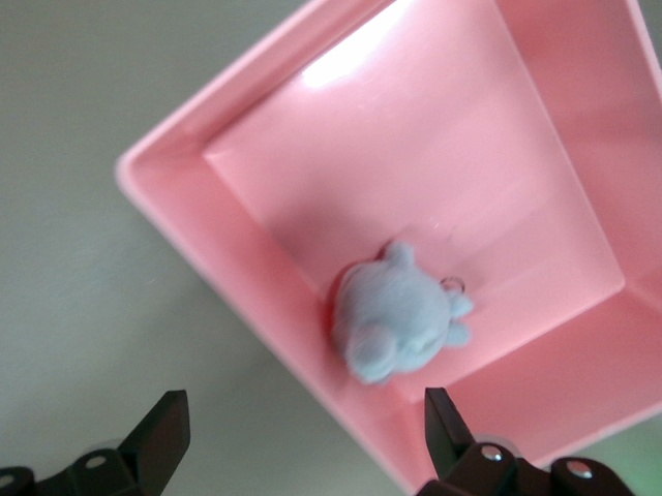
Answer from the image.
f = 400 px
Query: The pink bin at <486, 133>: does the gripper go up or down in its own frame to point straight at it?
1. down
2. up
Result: 2. up
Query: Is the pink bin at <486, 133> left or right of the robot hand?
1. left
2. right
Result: 2. right
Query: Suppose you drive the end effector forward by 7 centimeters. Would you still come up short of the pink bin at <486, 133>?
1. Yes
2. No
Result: 1. Yes
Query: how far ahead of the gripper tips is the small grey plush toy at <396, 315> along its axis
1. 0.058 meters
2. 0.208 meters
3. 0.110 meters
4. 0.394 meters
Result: 3. 0.110 meters
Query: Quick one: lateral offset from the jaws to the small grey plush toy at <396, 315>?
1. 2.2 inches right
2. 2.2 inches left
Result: 1. 2.2 inches right
